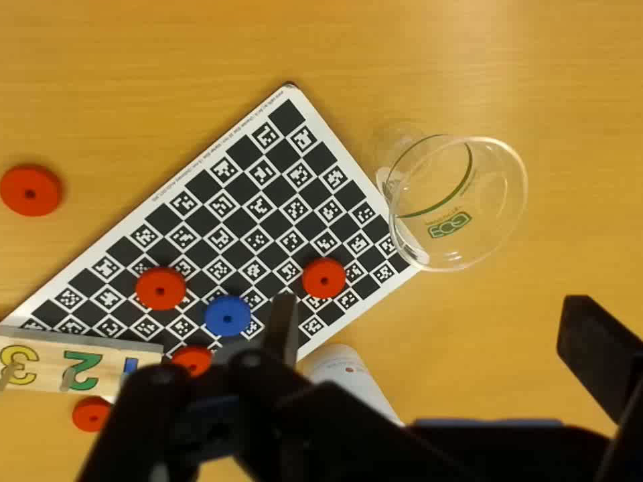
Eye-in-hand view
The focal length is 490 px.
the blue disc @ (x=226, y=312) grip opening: 4 cm.
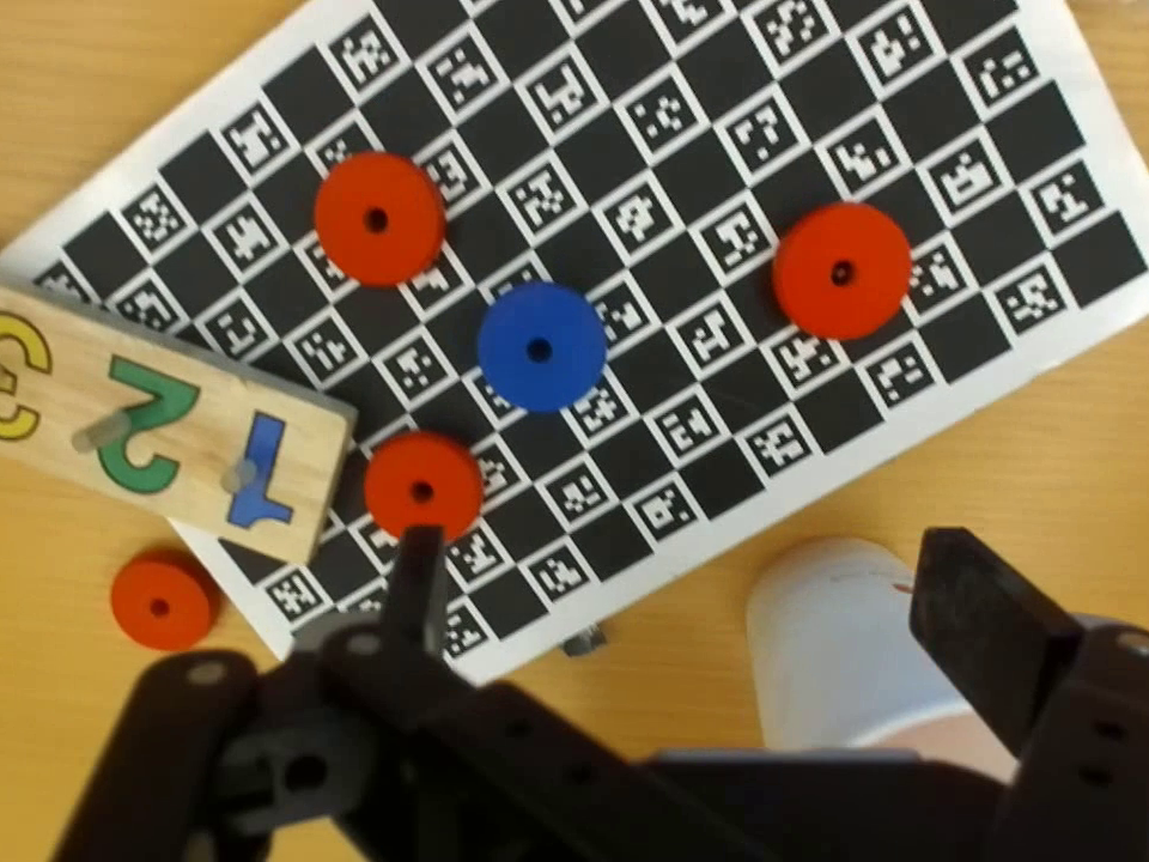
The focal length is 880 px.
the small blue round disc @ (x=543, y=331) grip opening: 4 cm.
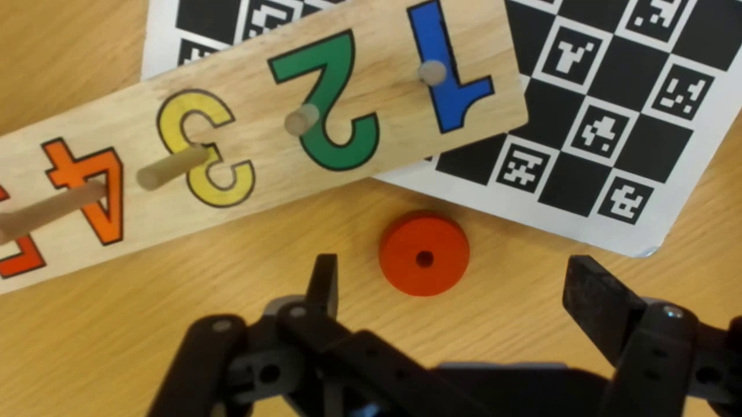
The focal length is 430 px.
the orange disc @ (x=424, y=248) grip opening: 4 cm.
